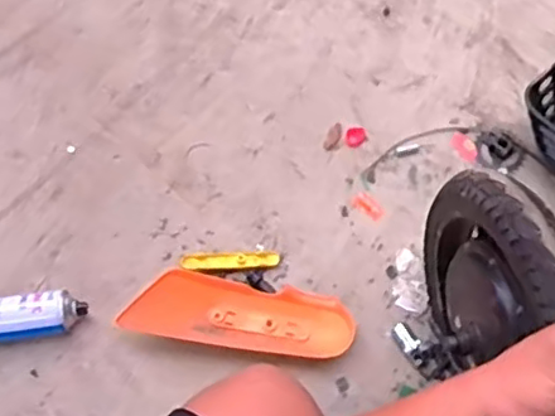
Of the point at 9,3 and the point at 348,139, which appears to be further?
the point at 9,3

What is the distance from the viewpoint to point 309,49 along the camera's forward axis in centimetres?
138.8

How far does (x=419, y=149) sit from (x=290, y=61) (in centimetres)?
28.9

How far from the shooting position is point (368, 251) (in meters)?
1.198

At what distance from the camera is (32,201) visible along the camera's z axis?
1245 millimetres

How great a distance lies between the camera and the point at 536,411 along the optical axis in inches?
18.03

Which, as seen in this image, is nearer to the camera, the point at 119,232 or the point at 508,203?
the point at 508,203

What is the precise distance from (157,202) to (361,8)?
0.551 metres

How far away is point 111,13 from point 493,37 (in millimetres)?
719

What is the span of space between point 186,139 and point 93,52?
258 millimetres

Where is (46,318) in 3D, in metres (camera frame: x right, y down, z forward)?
(-0.345, 0.165, 1.092)

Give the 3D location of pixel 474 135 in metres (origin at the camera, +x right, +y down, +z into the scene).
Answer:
(0.345, -0.126, 1.298)

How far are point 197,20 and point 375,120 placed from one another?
1.294 ft

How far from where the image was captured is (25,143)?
1.291 metres

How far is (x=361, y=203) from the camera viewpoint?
1.243m

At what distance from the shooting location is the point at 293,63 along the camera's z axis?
137.2 cm

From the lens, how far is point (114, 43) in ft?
4.563

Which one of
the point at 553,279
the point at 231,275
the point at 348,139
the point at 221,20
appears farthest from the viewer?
the point at 221,20

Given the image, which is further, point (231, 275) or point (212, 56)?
point (212, 56)

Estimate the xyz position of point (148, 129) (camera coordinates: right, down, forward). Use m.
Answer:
(-0.227, -0.137, 1.313)

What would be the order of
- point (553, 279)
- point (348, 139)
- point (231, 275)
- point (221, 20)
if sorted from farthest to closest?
point (221, 20)
point (348, 139)
point (231, 275)
point (553, 279)

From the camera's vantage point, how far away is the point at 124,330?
1139 mm

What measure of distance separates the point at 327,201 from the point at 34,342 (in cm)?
51.9
